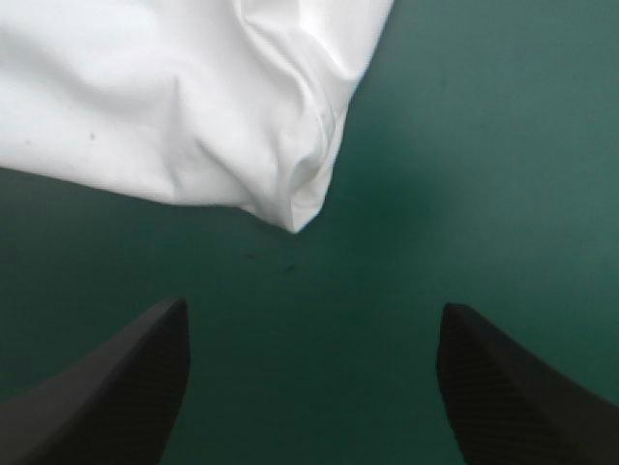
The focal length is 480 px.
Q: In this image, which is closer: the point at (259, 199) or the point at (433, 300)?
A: point at (259, 199)
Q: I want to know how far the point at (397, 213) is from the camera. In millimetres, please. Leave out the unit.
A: 204
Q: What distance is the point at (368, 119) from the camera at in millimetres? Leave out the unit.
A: 197
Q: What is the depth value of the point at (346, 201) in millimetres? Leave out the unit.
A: 205
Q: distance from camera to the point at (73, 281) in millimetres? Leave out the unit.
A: 224
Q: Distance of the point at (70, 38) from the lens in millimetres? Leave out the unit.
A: 190
